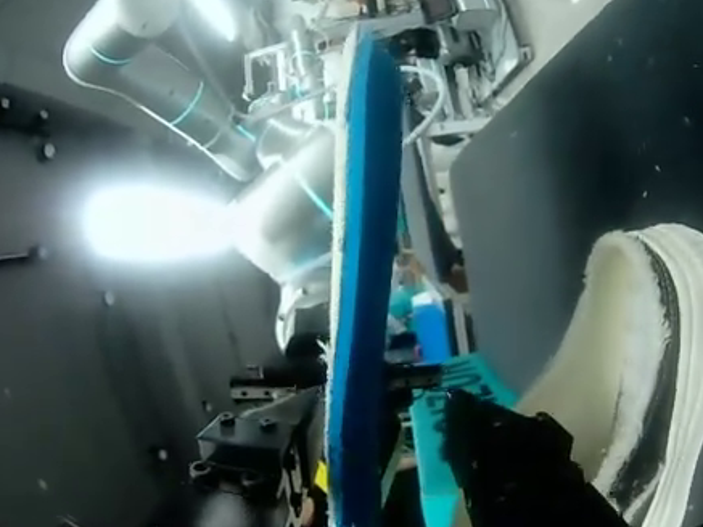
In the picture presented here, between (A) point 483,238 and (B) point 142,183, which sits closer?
(A) point 483,238

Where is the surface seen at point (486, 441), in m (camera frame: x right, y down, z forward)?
(0.035, 0.047, 0.076)

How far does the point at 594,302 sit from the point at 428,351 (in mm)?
1435

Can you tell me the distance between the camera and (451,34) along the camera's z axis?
1668 millimetres

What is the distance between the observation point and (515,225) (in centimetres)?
34.2

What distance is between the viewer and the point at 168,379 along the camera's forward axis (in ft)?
8.100

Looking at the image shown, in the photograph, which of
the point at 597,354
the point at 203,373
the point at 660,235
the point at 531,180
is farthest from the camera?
the point at 203,373

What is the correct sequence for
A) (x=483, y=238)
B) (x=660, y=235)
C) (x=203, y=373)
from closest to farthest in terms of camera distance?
(x=660, y=235) → (x=483, y=238) → (x=203, y=373)

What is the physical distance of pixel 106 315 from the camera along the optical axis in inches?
77.42

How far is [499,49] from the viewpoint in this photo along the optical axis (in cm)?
138.6

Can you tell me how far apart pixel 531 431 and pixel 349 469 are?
0.164ft

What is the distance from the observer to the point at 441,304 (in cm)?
140.0

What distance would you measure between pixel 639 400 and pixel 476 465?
0.079m

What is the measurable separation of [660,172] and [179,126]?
64.1cm

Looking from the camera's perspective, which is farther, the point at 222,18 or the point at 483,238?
the point at 222,18

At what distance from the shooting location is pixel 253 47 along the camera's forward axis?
3683 mm

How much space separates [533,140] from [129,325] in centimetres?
273.1

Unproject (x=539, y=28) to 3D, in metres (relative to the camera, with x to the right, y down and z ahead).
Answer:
(0.797, -1.050, 1.055)

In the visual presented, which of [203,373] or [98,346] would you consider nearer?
[98,346]

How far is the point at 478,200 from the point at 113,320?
99.63 inches

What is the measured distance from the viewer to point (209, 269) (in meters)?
3.218

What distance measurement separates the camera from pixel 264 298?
164.02 inches

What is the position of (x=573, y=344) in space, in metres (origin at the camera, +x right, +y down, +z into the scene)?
(0.111, 0.041, 0.142)
